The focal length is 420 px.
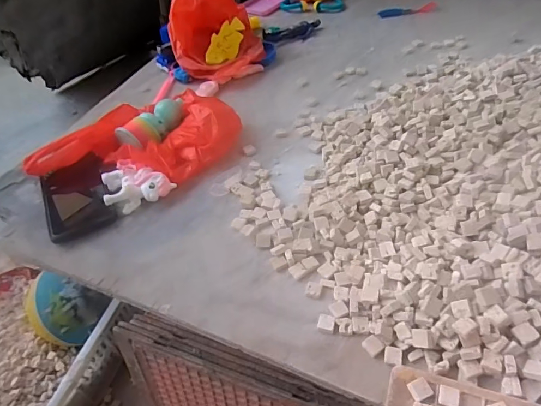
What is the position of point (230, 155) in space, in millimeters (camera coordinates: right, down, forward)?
(-57, -67, 599)

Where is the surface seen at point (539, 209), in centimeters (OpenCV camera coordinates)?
(26.3, 0.6, 41.2)

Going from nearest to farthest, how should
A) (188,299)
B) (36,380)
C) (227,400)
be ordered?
1. (188,299)
2. (227,400)
3. (36,380)

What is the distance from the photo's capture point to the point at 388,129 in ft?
1.788

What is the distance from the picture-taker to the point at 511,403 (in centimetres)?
33.1

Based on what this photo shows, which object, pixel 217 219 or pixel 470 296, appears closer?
pixel 470 296

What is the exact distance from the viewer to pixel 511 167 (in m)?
0.461

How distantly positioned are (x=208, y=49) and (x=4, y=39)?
2.814ft

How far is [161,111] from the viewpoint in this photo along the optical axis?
0.624 m

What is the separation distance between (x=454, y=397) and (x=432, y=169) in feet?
0.853

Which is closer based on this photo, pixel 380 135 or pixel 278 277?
pixel 278 277

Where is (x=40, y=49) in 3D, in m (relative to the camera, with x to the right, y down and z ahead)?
(-0.784, -0.522, 1.434)

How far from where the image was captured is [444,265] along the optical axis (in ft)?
1.312

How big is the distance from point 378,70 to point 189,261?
475 mm

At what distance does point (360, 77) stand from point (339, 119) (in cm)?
14.8

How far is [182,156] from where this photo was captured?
57.7cm

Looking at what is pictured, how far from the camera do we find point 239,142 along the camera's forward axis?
61.4 cm

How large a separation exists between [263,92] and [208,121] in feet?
0.543

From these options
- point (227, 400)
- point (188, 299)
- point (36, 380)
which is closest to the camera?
point (188, 299)

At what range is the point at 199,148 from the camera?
57.2 cm

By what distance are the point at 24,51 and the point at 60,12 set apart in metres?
0.175

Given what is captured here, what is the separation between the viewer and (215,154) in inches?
22.83

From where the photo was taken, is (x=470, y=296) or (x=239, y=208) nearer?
(x=470, y=296)
